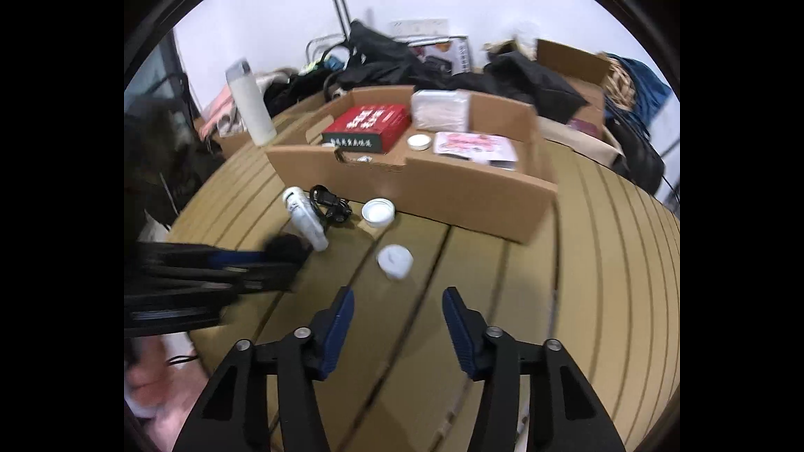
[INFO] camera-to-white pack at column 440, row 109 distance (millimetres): 261
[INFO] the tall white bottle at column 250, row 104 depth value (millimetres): 312
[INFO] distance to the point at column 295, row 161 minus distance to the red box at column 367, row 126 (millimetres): -62
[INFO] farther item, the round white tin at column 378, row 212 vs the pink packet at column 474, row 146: pink packet
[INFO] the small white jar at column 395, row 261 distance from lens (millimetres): 171
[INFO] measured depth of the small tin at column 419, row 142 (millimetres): 270
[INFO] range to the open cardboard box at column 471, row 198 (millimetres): 160
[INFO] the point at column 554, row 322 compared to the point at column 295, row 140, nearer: point at column 554, row 322
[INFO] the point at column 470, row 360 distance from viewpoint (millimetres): 68
